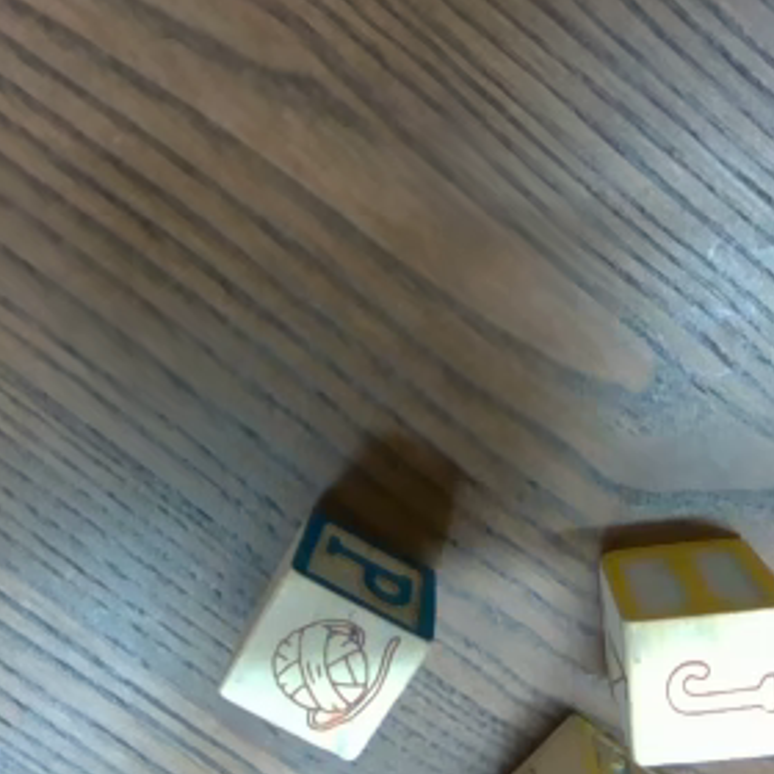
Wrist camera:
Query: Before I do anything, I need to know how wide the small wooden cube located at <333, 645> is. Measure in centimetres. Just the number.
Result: 2.9
